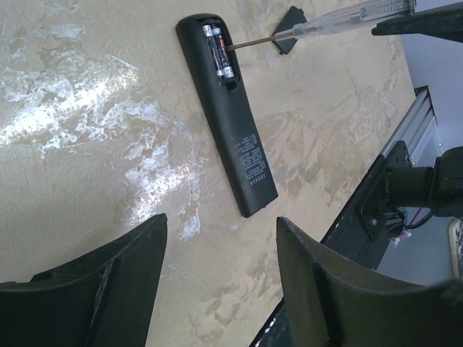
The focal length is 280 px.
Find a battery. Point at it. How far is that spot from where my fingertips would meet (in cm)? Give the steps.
Where the fingertips would meet: pixel (220, 222), depth: about 14.8 cm
Battery: pixel (206, 28), depth: about 23.3 cm
Ahead = object depth - fingertip depth = 23.3 - 14.8 = 8.5 cm
Right of the fingertips: about -1.7 cm
Down from the fingertips: about -14.7 cm
Distance = sqrt(ahead^2 + right^2 + down^2) = sqrt(8.5^2 + (-1.7)^2 + (-14.7)^2) = 17.1 cm
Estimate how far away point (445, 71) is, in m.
0.567
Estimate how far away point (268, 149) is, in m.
0.303
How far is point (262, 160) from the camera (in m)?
0.274
